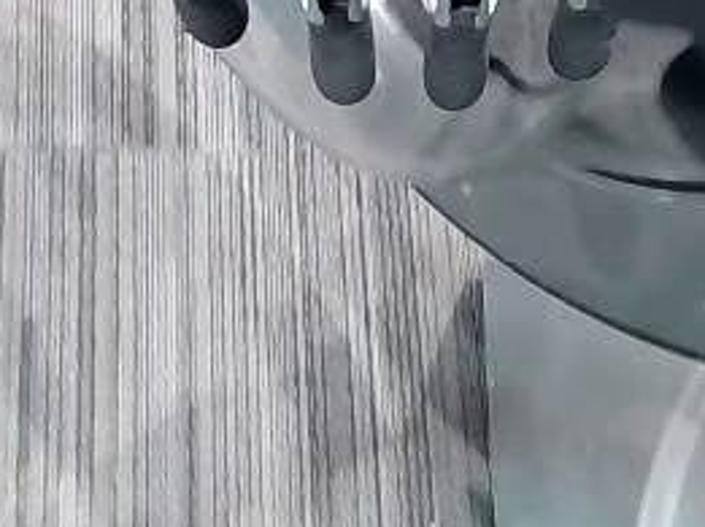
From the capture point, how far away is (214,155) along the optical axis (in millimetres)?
561

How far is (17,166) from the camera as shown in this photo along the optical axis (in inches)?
21.19

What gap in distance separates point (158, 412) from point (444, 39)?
1.426 ft

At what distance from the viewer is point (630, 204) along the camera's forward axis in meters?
0.251

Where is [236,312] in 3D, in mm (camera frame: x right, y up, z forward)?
(-74, -30, 555)

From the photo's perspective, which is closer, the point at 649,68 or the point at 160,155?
the point at 649,68

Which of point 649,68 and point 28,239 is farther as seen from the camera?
point 28,239

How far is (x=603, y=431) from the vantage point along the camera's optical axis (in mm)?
417

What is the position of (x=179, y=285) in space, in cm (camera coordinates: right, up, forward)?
(-10.8, -1.2, 55.0)

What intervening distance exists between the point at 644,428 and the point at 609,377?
0.037 metres

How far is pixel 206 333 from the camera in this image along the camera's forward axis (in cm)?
55.1

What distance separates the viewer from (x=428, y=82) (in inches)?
6.87

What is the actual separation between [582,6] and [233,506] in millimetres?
446

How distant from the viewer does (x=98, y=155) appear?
54.8 centimetres

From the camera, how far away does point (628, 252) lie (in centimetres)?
26.7

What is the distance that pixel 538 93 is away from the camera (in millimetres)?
232

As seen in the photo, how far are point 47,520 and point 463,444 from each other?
25.7 centimetres

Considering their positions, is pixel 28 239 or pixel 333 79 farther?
pixel 28 239

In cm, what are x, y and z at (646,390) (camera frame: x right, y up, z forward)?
(13.4, -5.8, 37.9)

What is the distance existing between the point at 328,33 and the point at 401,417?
1.431ft

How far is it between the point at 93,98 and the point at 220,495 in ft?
0.858
